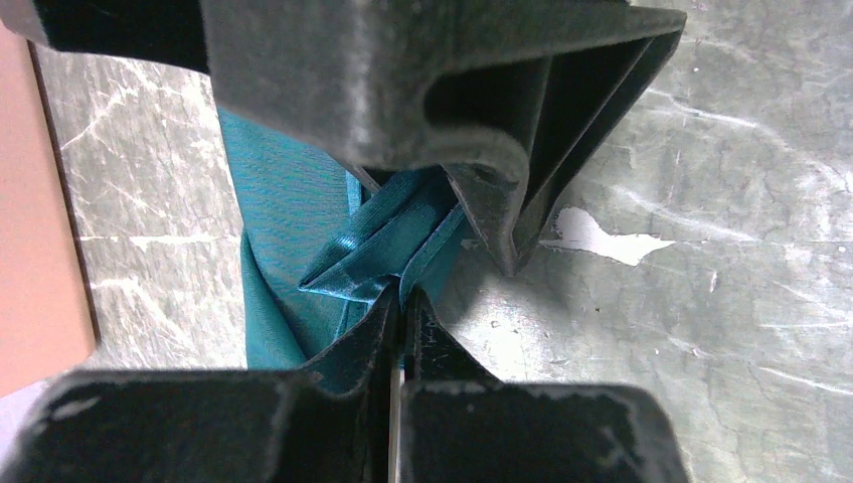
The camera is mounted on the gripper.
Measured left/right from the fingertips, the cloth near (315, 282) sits 0.9 in left.
